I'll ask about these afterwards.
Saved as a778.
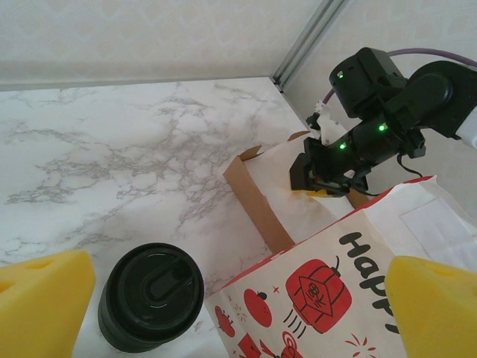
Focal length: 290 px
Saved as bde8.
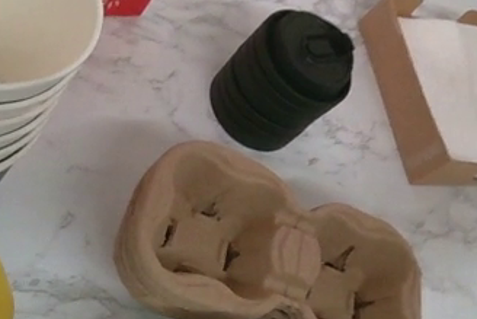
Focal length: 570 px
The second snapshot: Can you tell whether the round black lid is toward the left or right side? right
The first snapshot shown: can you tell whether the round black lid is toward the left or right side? left
